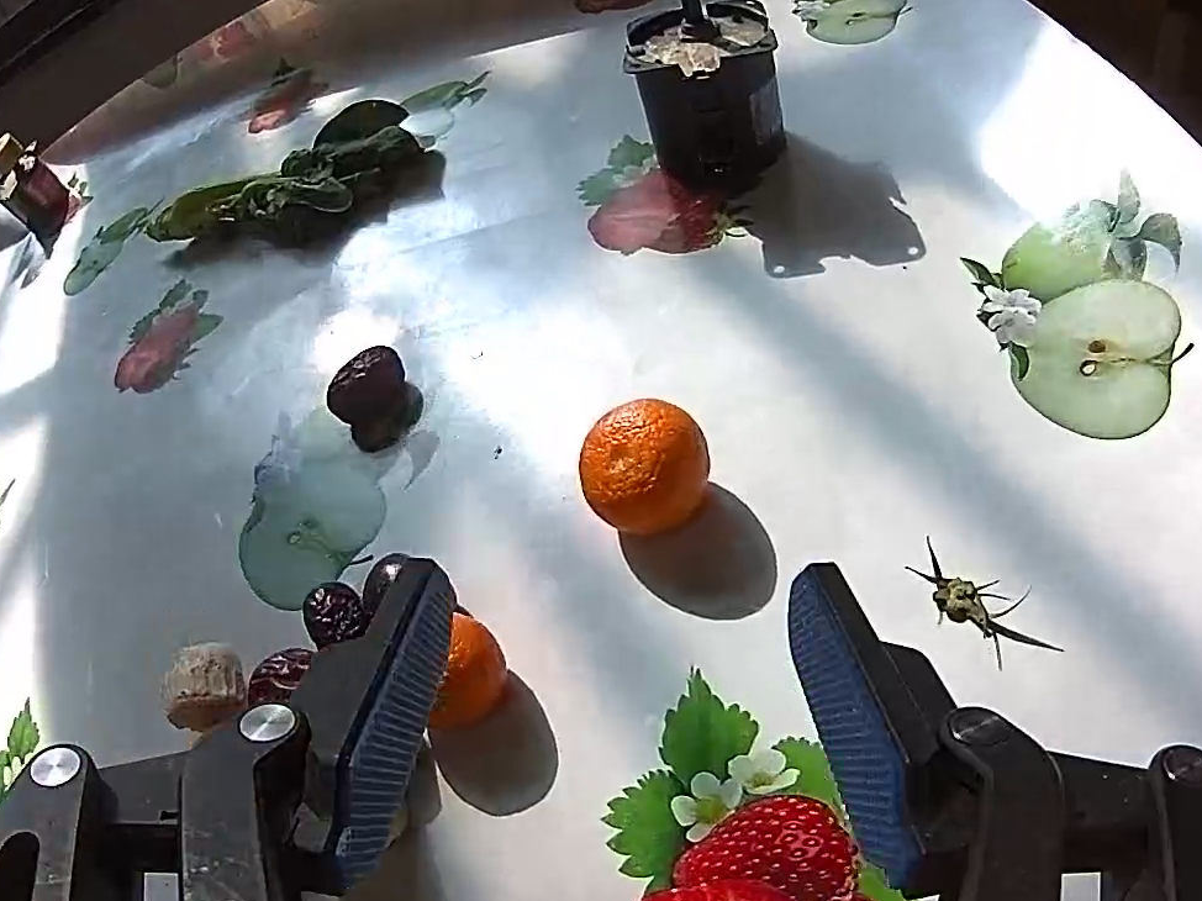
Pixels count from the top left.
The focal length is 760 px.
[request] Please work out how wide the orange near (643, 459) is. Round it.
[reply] Roughly 3 cm.
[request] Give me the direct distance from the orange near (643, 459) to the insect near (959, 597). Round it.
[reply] Roughly 9 cm.
